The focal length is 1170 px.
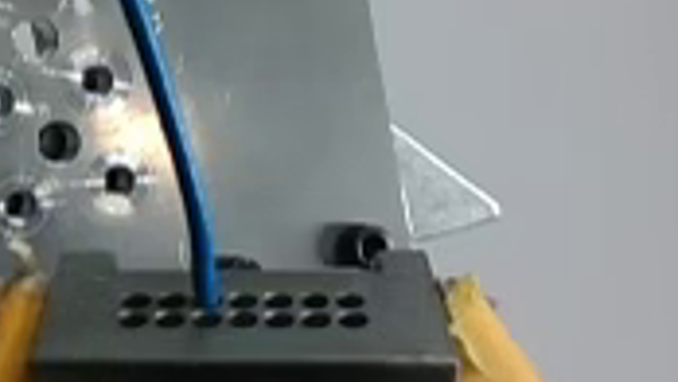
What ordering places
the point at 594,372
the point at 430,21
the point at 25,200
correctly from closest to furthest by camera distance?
the point at 25,200 → the point at 430,21 → the point at 594,372

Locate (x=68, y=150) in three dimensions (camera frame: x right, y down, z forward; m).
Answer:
(-0.051, -0.008, 0.219)

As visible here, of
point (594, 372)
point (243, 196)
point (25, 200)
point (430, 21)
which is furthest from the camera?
point (594, 372)

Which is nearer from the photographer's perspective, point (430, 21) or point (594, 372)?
point (430, 21)

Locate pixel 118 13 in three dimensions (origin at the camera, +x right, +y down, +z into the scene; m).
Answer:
(-0.042, -0.034, 0.222)

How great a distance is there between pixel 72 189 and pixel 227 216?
0.03 meters

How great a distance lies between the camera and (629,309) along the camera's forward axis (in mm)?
331

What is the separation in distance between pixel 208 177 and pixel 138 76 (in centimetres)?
2.5

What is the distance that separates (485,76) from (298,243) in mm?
85

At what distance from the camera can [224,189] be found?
0.23 m

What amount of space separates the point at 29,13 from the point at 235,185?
53mm

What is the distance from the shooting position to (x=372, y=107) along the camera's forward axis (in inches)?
9.80

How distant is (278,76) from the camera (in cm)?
23.9

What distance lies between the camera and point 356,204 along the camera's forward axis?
0.25 metres

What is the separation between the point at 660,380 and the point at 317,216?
0.458 feet

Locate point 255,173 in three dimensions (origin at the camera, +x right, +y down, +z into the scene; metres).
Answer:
(-0.017, -0.004, 0.237)

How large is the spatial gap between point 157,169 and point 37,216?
2.6cm

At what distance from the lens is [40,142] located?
0.22 m

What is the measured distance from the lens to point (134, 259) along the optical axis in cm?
22.6

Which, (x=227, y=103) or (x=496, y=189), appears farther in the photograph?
(x=496, y=189)

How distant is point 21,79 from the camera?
21.4cm

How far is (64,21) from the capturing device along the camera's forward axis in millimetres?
218

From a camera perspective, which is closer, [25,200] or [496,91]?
[25,200]
